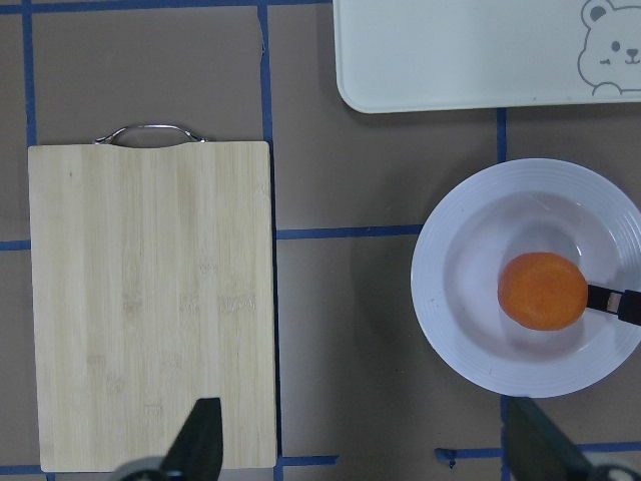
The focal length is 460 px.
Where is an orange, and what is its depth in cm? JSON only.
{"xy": [542, 286], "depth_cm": 41.5}
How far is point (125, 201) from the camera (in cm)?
47.0
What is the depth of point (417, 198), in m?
0.485
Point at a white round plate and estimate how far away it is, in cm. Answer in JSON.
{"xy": [517, 207], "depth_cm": 46.5}
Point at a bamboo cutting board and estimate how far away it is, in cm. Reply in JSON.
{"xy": [152, 237], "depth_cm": 47.1}
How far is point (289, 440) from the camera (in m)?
0.490
